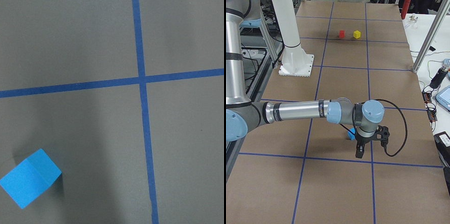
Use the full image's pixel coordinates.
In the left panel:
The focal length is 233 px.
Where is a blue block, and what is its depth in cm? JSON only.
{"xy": [29, 178], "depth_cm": 29.6}
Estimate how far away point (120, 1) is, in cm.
33.4
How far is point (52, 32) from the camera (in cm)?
33.6
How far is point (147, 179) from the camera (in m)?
0.354
